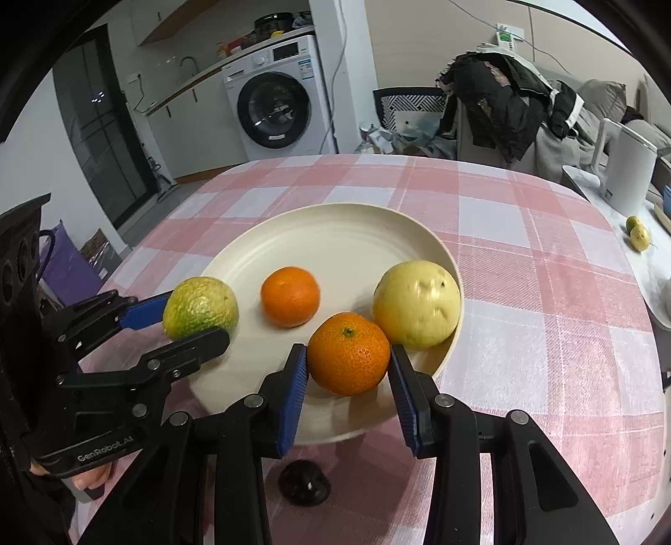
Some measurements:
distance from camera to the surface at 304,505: 0.098 metres
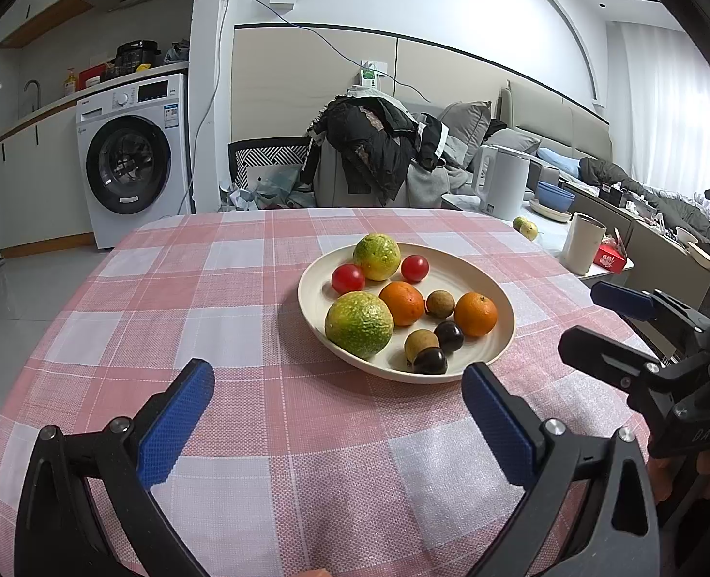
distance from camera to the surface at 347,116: 1.179 metres
